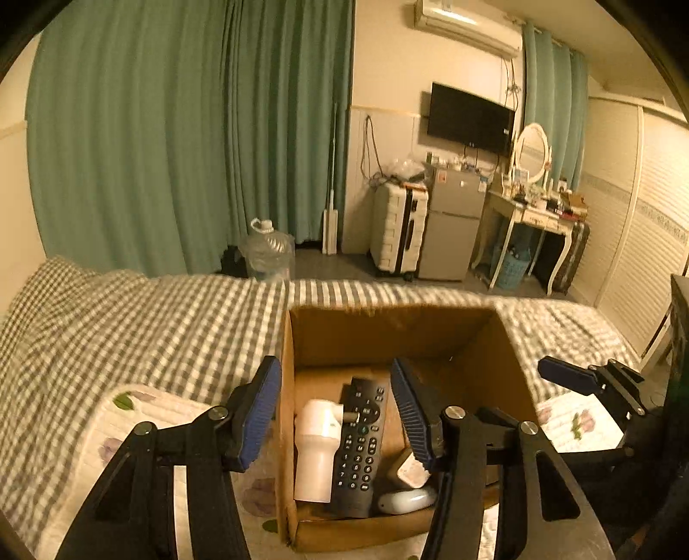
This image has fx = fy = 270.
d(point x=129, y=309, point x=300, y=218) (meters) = 1.82
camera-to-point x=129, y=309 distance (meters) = 0.36
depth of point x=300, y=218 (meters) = 2.06
